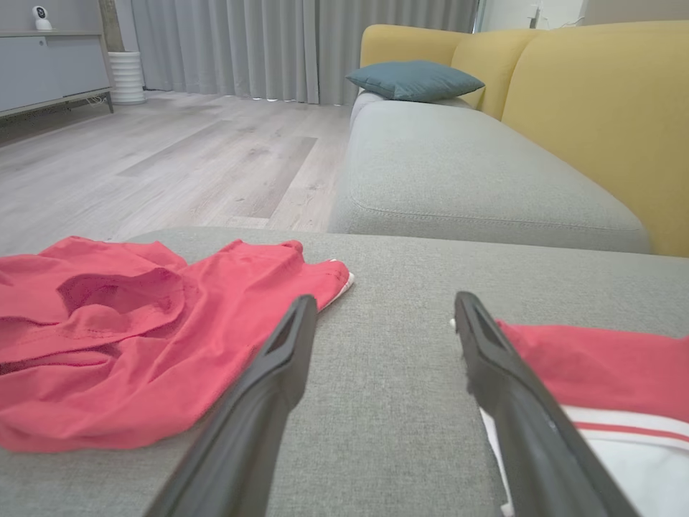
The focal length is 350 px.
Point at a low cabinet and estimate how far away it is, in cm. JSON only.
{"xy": [10, 72], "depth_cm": 159.9}
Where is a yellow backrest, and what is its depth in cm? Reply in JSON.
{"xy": [677, 130], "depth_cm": 60.6}
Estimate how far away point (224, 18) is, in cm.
299.8
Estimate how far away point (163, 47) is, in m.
3.101
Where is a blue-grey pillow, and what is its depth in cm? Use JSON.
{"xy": [413, 78], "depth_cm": 150.5}
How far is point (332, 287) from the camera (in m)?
0.272
